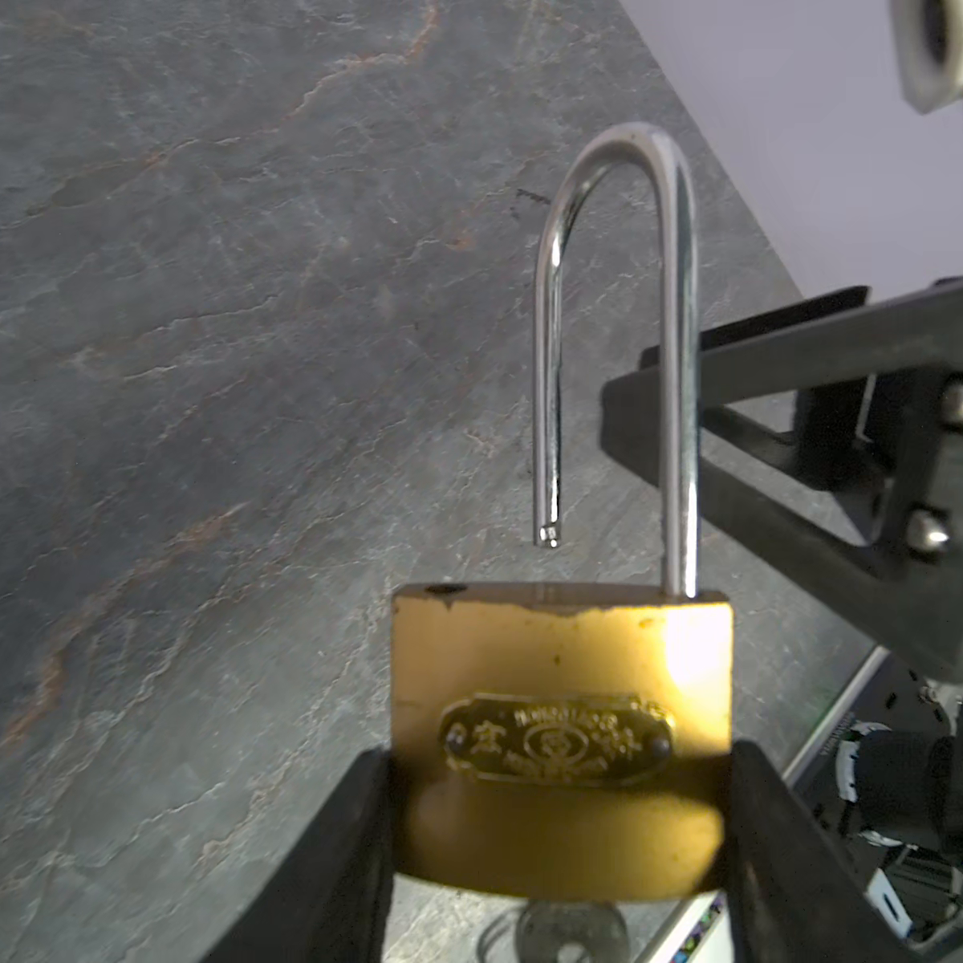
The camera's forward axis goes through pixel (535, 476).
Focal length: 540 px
<question>Where is the embossed oval nameplate located with respect to the camera? Answer as x, y, z in metres, with axes x right, y down, z forward.</question>
<answer>(0.006, 0.038, 0.083)</answer>
<question>Compute the position of the padlock relative to the camera in metres. Axis convention: x right, y down, z forward.</question>
<answer>(0.002, 0.032, 0.084)</answer>
